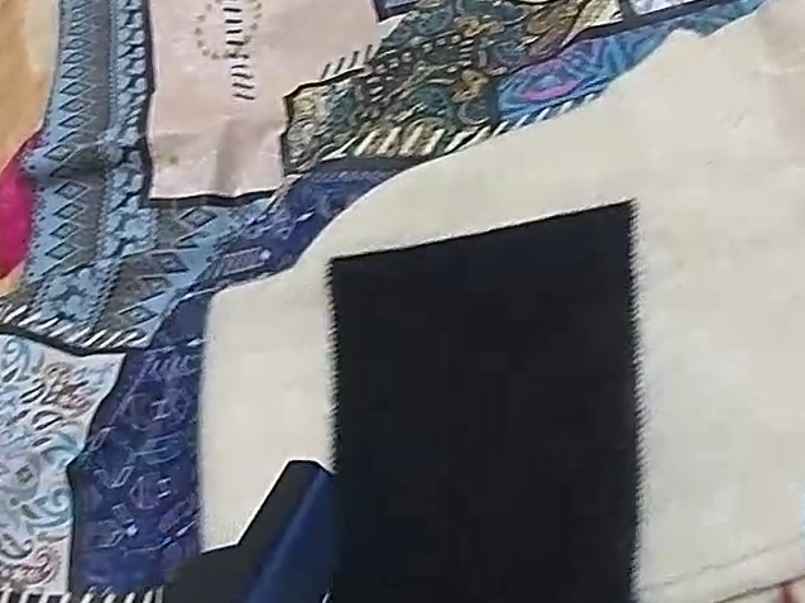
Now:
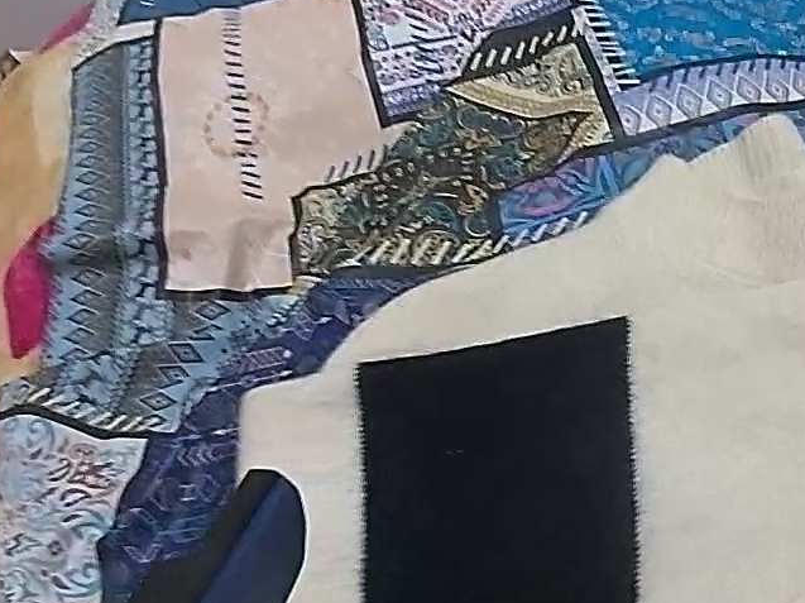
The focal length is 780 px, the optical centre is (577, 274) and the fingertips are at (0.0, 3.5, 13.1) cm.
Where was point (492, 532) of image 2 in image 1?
[476, 446]
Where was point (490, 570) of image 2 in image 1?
[474, 490]
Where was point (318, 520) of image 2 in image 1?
[285, 433]
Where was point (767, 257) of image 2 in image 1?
[793, 135]
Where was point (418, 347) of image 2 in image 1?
[400, 238]
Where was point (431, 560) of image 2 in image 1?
[407, 479]
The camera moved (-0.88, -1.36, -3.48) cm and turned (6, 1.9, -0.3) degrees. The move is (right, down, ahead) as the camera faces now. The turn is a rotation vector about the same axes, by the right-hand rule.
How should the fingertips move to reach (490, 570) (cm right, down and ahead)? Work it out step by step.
In image 1: (474, 490)
Lens distortion: large, but it mostly cancels out here
Without the rotation = (474, 490) rotated by (-6, -1.9, 0.3) degrees = (442, 582)
Parallax in x = 442 - 490 = -48 px
Pixels from centre = 442 - 577 = -135 px
Depth = (focal length × move right - pixels from centre × move ahead) / parallax = (780 × (-0.88) - (-135) × (-3.48)) / (-48) = (-686.4 - 469.8) / (-48) = -1156.2 / (-48) = 24.1 cm
Right of the camera ≈ -2.8 cm
Down from the camera ≈ 9.7 cm
From the fingertips = (right, down, depth) - fingertips = (-2.8, 9.7, 24.1) - (0.0, 3.5, 13.1) = (-2.8, 6.2, 11.0) cm
If I closed now, would that point be between the fingertips? no
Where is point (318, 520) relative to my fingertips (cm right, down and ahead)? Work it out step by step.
In image 1: (285, 433)
Lens distortion: large, but it mostly cancels out here
Without the rotation = (285, 433) rotated by (-6, -1.9, 0.3) degrees = (245, 521)
Parallax in x = 245 - 318 = -73 px
Pixels from centre = 245 - 577 = -332 px
Depth = (focal length × move right - pixels from centre × move ahead) / parallax = (780 × (-0.88) - (-332) × (-3.48)) / (-73) = (-686.4 - 1155.36) / (-73) = -1841.76 / (-73) = 25.2 cm
Right of the camera ≈ -9.1 cm
Down from the camera ≈ 8.6 cm
From the fingertips = (right, down, depth) - fingertips = (-9.1, 8.6, 25.2) - (0.0, 3.5, 13.1) = (-9.1, 5.1, 12.1) cm
If I closed now, would that point be between the fingertips? no
